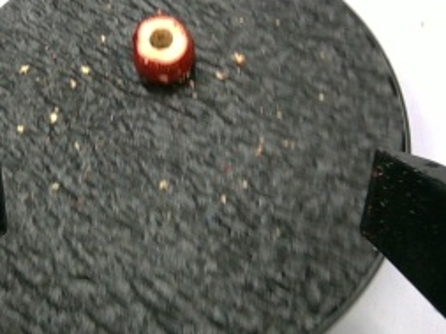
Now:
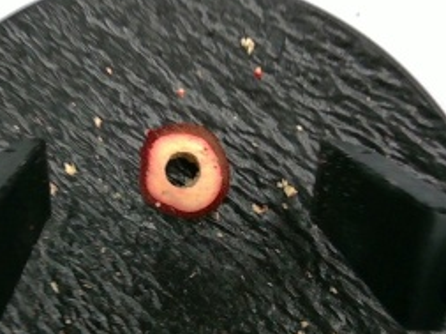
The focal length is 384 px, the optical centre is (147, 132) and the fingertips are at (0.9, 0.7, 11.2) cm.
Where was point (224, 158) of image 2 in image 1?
[191, 36]
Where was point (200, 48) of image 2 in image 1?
out of view
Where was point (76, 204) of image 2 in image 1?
[89, 90]
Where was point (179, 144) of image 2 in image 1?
[157, 24]
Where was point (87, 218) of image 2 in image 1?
[97, 98]
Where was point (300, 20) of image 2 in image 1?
out of view
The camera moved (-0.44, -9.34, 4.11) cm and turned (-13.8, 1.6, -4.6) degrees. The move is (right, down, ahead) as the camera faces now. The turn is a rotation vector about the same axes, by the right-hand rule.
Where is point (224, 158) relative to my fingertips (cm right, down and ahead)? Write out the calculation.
Match in image 1: (191, 36)
Lens distortion: small
Without the rotation = (191, 36) rotated by (13.8, -1.6, 4.6) degrees = (196, -66)
Disparity in y = -66 - 158 = -224 px
Pixels from centre = -66 - 132 = -198 px
Depth = (focal length * move down - pixels from centre * move ahead) / disparity = (384 * (-9.34) - (-198) * 4.11) / (-224) = (-3586.56 - (-813.78)) / (-224) = -2772.78 / (-224) = 12.4 cm
Right of the camera = (x - centre x) * depth / focal length = (224 - 147) * 12.4 / 384 = 2.5 cm
Down from the camera = (y - centre y) * depth / focal length = (158 - 132) * 12.4 / 384 = 0.8 cm
Offset = (right, down, depth) - fingertips = (2.5, 0.8, 12.4) - (0.9, 0.7, 11.2) = (1.6, 0.1, 1.2) cm
Between the fingers? maybe
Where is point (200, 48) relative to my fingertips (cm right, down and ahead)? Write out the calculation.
Match in image 1: out of view, so can't triangulate
Depth ~ 13.7 cm
Right of the camera = (x - centre x) * depth / focal length = (200 - 147) * 13.7 / 384 = 1.9 cm
Down from the camera = (y - centre y) * depth / focal length = (48 - 132) * 13.7 / 384 = -3.0 cm
Offset = (right, down, depth) - fingertips = (1.9, -3.0, 13.7) - (0.9, 0.7, 11.2) = (1.0, -3.7, 2.5) cm
Between the fingers? no
